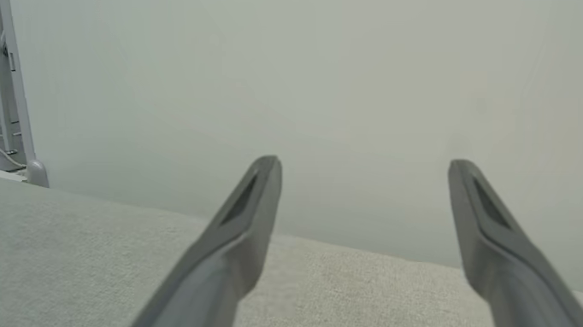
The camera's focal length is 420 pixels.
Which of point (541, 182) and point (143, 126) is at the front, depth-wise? point (541, 182)
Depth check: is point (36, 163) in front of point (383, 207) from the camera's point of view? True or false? false
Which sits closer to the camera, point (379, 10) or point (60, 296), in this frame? point (60, 296)
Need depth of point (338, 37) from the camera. around 57.2cm
